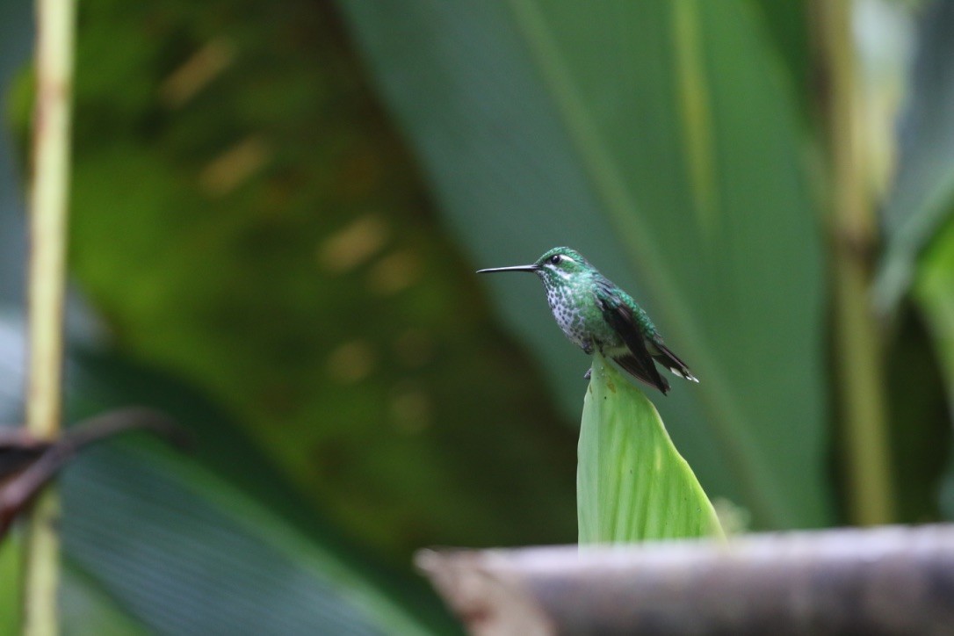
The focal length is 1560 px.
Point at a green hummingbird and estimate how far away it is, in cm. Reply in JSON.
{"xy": [603, 318], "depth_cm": 47.1}
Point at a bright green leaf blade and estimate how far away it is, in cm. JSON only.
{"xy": [633, 470], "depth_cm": 45.9}
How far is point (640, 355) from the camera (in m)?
0.467
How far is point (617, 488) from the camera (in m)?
0.461
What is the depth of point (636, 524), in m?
0.462
